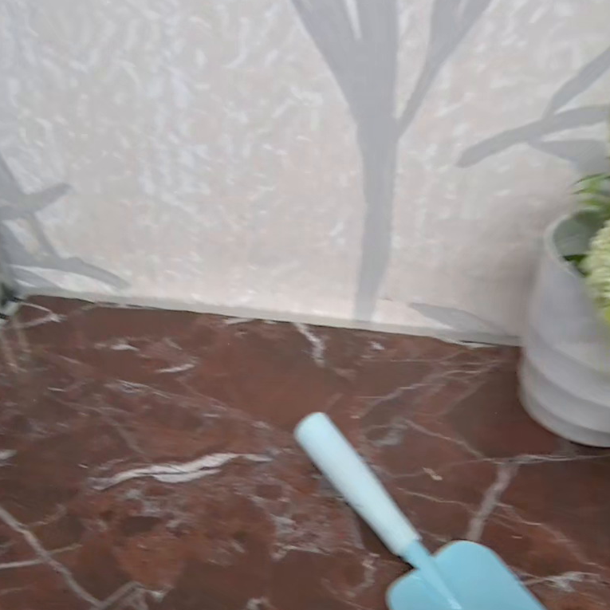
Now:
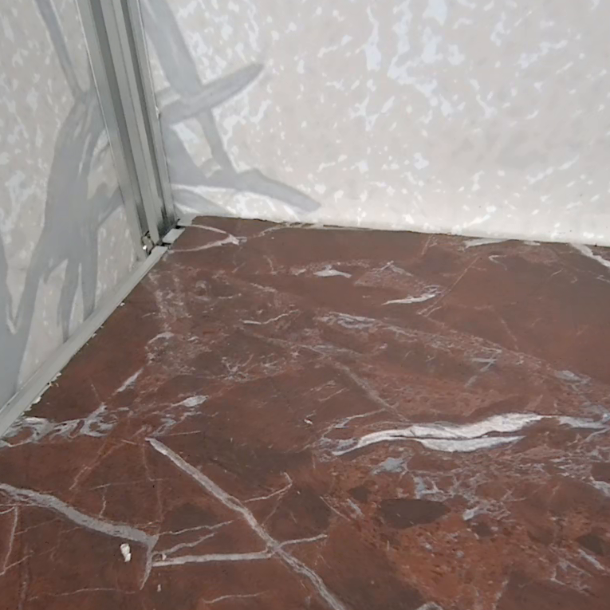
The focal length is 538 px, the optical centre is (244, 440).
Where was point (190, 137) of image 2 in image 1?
[20, 231]
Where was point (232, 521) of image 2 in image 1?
[18, 541]
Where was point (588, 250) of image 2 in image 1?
[303, 328]
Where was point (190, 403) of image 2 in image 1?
[1, 456]
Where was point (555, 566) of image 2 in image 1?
[214, 552]
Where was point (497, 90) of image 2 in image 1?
[237, 213]
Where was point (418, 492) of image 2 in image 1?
[145, 511]
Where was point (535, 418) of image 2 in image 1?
[231, 456]
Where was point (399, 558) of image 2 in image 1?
[122, 555]
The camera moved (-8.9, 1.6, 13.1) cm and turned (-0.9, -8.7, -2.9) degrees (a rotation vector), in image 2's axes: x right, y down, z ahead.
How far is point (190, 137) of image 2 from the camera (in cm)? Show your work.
Match in image 1: (20, 231)
Lens distortion: small, but non-square pixels can throw off triangulation
Estimated depth ≈ 44.5 cm
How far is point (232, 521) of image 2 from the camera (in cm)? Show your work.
Match in image 1: (18, 541)
Lens distortion: small, but non-square pixels can throw off triangulation
Estimated depth ≈ 23.3 cm
